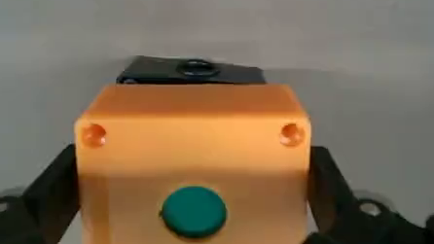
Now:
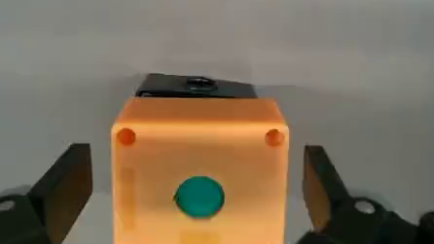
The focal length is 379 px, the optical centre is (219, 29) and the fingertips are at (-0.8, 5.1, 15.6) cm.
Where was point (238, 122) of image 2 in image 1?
[243, 116]
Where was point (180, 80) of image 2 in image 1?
[173, 63]
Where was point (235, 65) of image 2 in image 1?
[239, 48]
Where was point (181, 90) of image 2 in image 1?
[173, 76]
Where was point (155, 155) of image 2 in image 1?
[133, 158]
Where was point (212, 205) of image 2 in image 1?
[210, 222]
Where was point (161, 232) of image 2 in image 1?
out of view
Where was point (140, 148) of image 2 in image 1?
[114, 149]
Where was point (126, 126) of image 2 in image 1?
[94, 122]
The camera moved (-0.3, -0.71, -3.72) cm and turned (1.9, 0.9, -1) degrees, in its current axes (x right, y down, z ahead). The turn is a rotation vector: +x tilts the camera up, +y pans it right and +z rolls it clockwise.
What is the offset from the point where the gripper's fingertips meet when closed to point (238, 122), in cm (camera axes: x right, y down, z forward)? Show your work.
In image 1: (243, 116)
Lens distortion: small
Corrected for the turn = (243, 116) rotated by (-1.9, -0.9, 1) degrees = (236, 130)
Disparity in y = 130 − 122 = 8 px, too small to triangulate
Estimated depth ≈ 16.0 cm
Right of the camera = (x − centre x) × depth ÷ focal length = (238 − 219) × 16.0 ÷ 379 = 0.8 cm
Down from the camera = (y − centre y) × depth ÷ focal length = (122 − 29) × 16.0 ÷ 379 = 3.9 cm
Offset = (right, down, depth) − fingertips = (0.8, 3.9, 16.0) − (-0.8, 5.1, 15.6) = (1.6, -1.2, 0.4) cm
If I closed now, would that point be between the fingertips? maybe
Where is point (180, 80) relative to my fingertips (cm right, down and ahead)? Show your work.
In image 1: (173, 63)
Lens distortion: small
Corrected for the turn = (173, 63) rotated by (-1.9, -0.9, 1) degrees = (166, 75)
Disparity in x = 166 − 180 = -14 px
Pixels from centre = 166 − 219 = -53 px
Depth = (focal length × move right − pixels from centre × move ahead) ÷ disparity = (379 × (-0.3) − (-53) × (-3.72)) ÷ (-14) = (-113.7 − 197.16) ÷ (-14) = -310.86 ÷ (-14) = 22.2 cm
Right of the camera = (x − centre x) × depth ÷ focal length = (180 − 219) × 22.2 ÷ 379 = -2.3 cm
Down from the camera = (y − centre y) × depth ÷ focal length = (80 − 29) × 22.2 ÷ 379 = 3.0 cm
Offset = (right, down, depth) − fingertips = (-2.3, 3.0, 22.2) − (-0.8, 5.1, 15.6) = (-1.5, -2.1, 6.6) cm
If I closed now, would that point be between the fingertips? no
